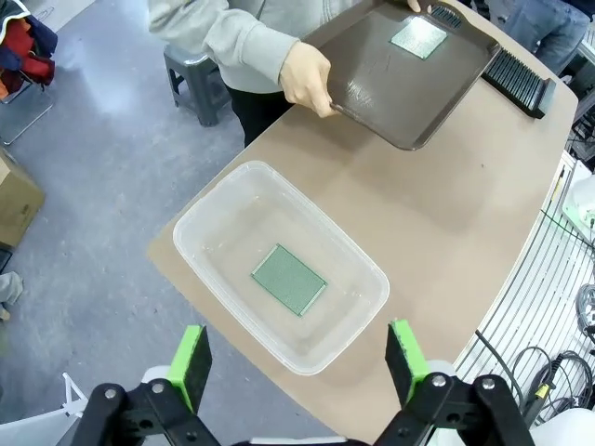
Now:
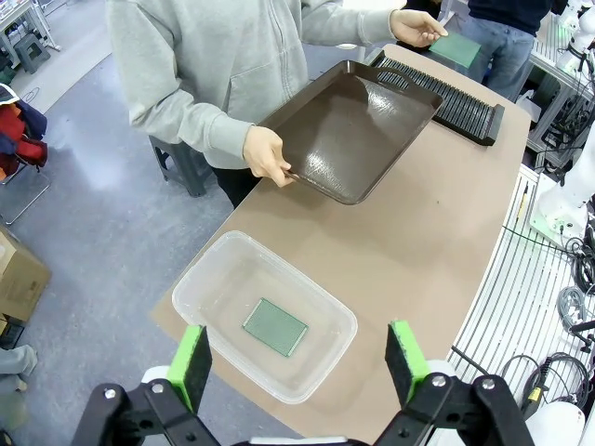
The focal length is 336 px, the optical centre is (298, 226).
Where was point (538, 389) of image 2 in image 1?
[546, 386]
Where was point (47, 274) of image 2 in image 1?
[41, 198]
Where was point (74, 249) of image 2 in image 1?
[72, 172]
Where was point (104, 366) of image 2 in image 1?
[91, 298]
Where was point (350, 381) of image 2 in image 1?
[366, 352]
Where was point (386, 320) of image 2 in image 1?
[414, 287]
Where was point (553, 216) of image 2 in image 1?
[585, 207]
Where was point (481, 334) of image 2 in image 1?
[501, 316]
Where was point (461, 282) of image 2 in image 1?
[496, 257]
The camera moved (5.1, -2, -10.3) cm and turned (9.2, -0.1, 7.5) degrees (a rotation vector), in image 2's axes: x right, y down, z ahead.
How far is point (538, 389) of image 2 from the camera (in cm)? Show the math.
Same point in image 1: (546, 386)
Lens distortion: too large to triangulate
Estimated depth ~ 65.6 cm
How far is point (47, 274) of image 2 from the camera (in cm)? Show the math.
Same point in image 1: (41, 198)
Lens distortion: too large to triangulate
Estimated depth ~ 162.3 cm
